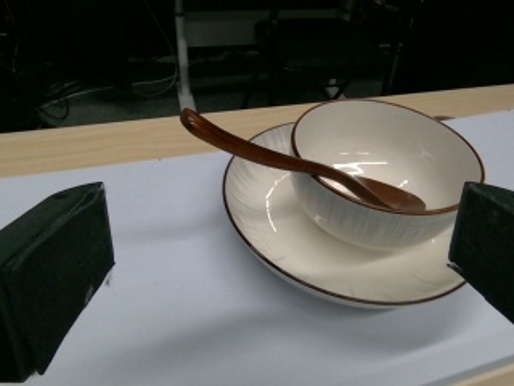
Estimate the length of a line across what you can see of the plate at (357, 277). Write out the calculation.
True size ~ 14.4 cm
Opposite edges: (225, 207), (458, 286)
Size in the image = sqrt((458 - 225)**2 + (286 - 207)**2) = 246 px
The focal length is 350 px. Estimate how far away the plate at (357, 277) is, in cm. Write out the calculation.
Depth = focal length * true size / size in the image = 350 * 14.4 / 246 = 20.5 cm
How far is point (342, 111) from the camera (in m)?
0.25
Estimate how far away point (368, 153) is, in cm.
25.6
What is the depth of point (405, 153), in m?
0.25
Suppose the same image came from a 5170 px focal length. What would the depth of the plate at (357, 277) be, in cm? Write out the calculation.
Depth = focal length * true size / size in the image = 5170 * 14.4 / 246 = 302.6 cm
